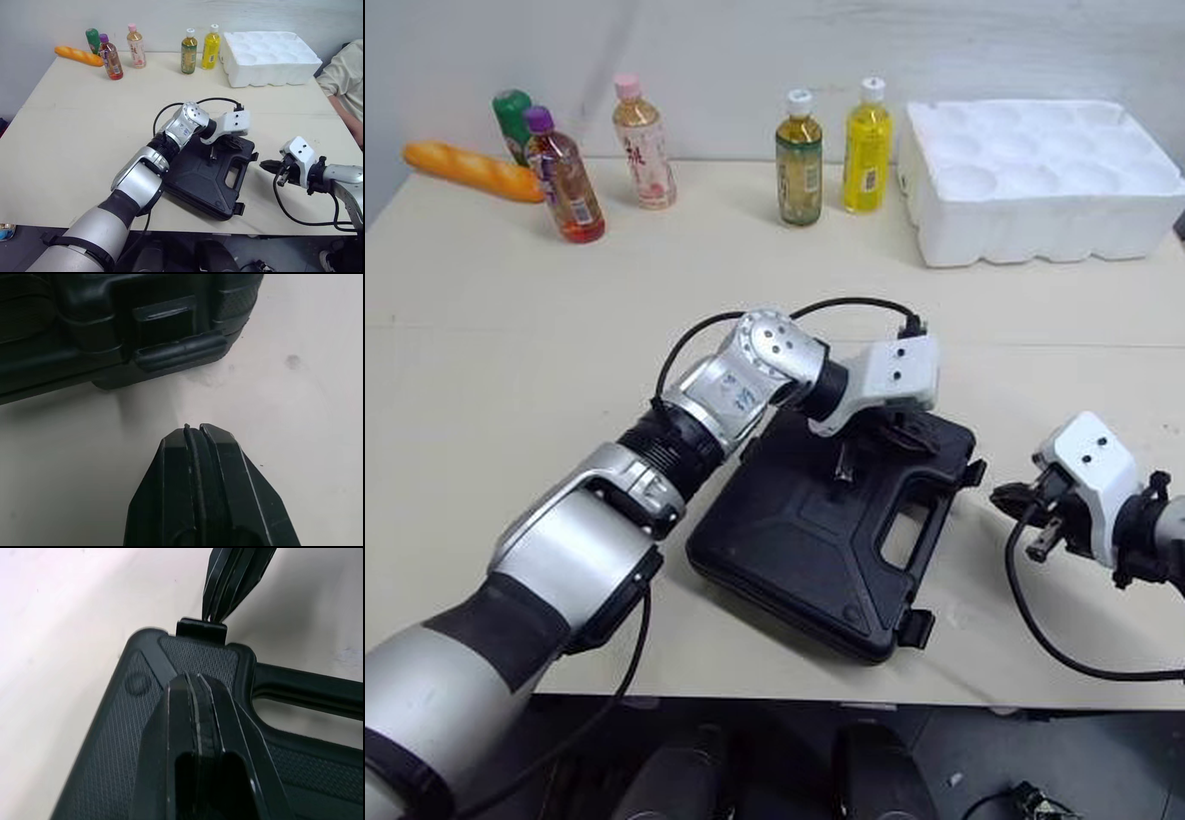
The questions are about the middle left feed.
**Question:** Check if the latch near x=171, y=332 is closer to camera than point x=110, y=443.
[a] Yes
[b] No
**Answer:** a

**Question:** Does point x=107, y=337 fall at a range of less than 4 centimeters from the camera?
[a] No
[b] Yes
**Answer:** a

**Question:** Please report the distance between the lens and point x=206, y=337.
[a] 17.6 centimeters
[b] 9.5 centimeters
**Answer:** b

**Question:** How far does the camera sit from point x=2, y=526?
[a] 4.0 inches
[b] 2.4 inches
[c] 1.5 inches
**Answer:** a

